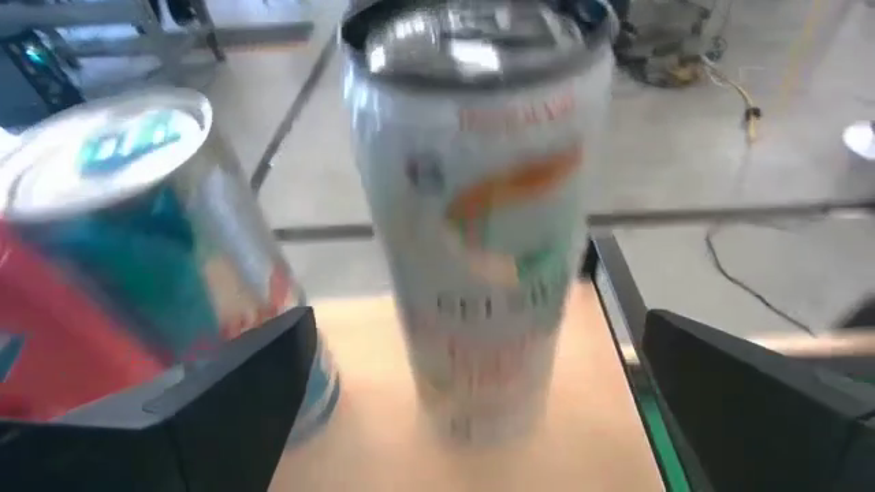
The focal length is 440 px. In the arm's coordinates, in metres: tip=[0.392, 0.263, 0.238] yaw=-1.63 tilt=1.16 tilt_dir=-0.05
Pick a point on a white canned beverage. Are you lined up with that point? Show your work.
White canned beverage: pixel (479, 205)
Spot straight below the gripper: (482, 327)
Gap right in the image ≈ -0.001 m
Gap up in the image ≈ 0.003 m
Image right, in the arm's axes = (cos(yaw), sin(yaw)) = (cos(-1.63), sin(-1.63)) = (-0.059, -0.998)
Image up, in the arm's axes = (-sin(yaw), cos(yaw)) = (0.998, -0.059)
Move = gap right × image right + gap up × image up = -0.001 × (-0.059, -0.998) + 0.003 × (0.998, -0.059) = (0.003, 0.001) m
Goal = tip + move = (0.392, 0.263) + (0.003, 0.001) = (0.395, 0.264) m
Length of the move = √(0.003² + 0.001²) = 0.003 m
Lined up (within 0.02 m)? 0.003 < 0.02, so yes
